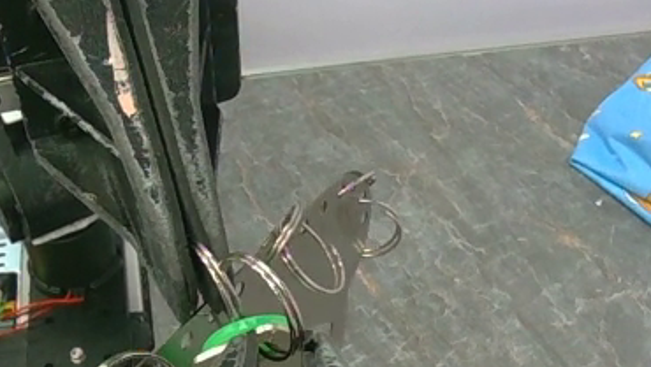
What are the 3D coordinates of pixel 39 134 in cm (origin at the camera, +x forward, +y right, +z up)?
(19.6, -7.4, 1.3)

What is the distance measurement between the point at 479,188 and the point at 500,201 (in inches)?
0.85

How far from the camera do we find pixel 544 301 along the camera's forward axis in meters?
0.566

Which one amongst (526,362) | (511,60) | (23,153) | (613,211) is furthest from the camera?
(511,60)

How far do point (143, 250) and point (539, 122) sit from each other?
0.613 metres

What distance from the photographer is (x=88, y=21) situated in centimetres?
15.2

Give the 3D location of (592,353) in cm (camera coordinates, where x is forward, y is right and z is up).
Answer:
(53.2, 18.6, -12.0)

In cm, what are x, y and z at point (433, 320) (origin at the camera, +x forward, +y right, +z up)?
(54.9, 7.8, -10.0)

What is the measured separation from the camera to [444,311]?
1.819 ft

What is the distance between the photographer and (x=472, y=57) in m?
0.803

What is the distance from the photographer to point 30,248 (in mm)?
509

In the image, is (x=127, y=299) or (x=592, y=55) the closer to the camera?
(x=127, y=299)

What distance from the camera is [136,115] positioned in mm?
153

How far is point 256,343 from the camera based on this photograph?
5.48 inches

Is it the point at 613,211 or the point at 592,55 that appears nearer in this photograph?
the point at 613,211

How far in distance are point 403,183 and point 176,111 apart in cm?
51.1

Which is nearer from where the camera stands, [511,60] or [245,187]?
[245,187]

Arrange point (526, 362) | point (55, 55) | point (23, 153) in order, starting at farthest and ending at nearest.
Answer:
point (526, 362)
point (23, 153)
point (55, 55)

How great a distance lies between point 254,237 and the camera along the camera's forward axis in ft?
1.981

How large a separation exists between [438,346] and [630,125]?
0.299 m

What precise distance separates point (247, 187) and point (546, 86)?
32.3 cm

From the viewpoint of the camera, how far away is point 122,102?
0.153m

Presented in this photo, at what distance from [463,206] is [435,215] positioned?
0.087 feet
